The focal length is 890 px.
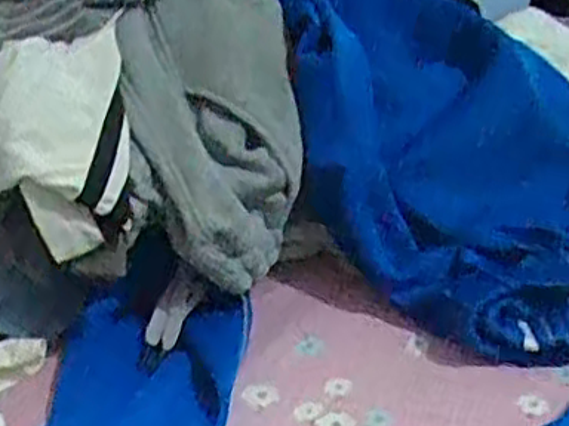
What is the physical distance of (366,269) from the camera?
27.58 inches

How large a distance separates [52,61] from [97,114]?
0.204 feet

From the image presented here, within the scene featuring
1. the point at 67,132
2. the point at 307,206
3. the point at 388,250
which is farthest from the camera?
the point at 307,206

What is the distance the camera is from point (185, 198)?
2.100ft

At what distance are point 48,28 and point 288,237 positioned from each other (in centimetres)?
25.8

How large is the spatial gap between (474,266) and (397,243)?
0.060 metres

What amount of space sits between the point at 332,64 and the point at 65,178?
22.3 cm

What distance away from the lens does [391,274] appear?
68.1 cm

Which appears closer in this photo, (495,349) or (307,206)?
(495,349)

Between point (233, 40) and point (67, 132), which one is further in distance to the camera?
point (233, 40)

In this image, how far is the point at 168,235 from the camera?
25.56 inches

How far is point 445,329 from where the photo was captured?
2.126 feet

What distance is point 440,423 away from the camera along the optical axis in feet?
1.987

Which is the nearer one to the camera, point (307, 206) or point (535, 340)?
point (535, 340)

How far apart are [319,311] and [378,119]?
156mm

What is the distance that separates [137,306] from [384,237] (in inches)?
7.59

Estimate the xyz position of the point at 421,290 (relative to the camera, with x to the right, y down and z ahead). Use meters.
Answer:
(0.101, 0.057, 0.664)

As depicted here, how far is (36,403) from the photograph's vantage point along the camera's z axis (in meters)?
0.647

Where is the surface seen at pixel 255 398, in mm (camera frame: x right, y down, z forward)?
(-20, 130, 628)

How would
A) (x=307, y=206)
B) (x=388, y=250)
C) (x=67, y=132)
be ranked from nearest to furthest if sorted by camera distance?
(x=67, y=132) < (x=388, y=250) < (x=307, y=206)

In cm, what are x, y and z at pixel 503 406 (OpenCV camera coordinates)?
(14.8, 13.1, 61.4)

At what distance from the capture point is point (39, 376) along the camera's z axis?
0.672 m

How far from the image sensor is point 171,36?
2.252ft
